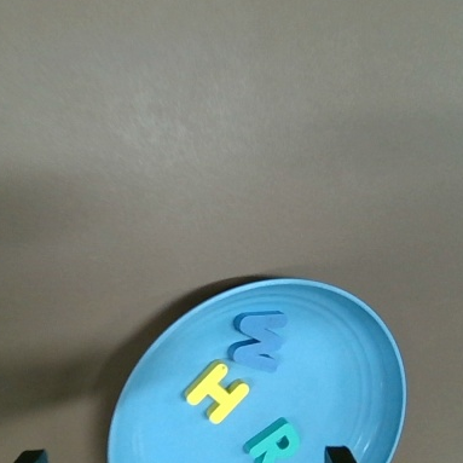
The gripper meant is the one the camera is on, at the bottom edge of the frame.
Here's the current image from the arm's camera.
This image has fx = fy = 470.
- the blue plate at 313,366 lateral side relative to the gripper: Right.
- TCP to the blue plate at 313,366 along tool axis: 147 millimetres.
